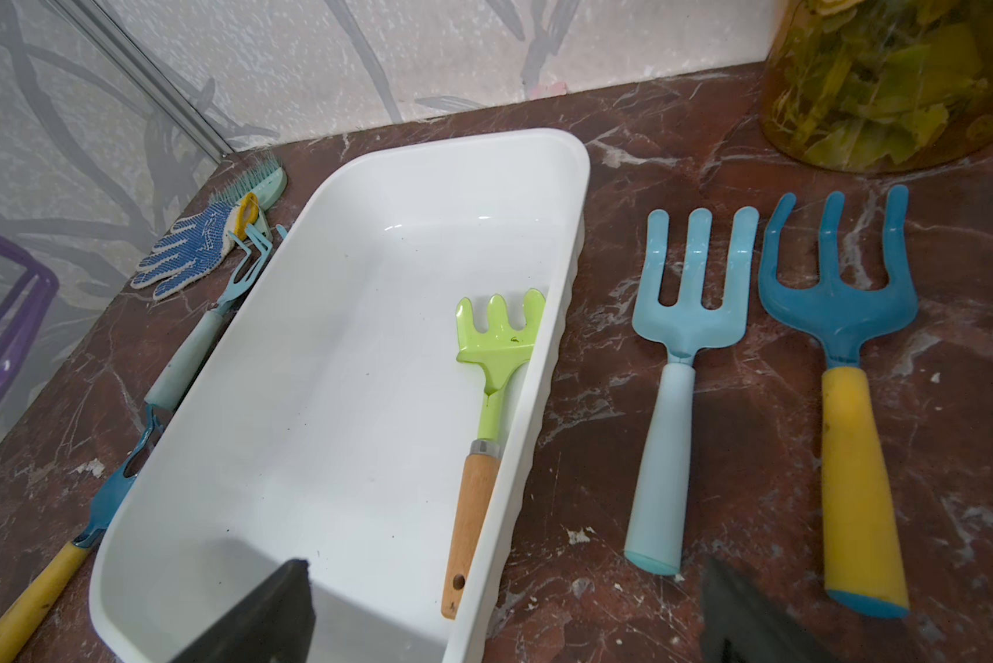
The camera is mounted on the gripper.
### If a point cloud filter discards everything beyond a cutoff distance, which of the yellow handle at 864,575 or the wooden handle at 481,467 could survive while the other is cut?
the yellow handle

### Would moving the yellow handle at 864,575 rightward in the camera view bring it horizontally closer to the wooden handle at 481,467?
no

### Which half of the photo, left or right, would you crop off to get rid of the yellow handle at 864,575?
right

### If someone denied that the yellow handle at 864,575 is nearer the camera than the wooden handle at 481,467, would they be wrong or right?
wrong

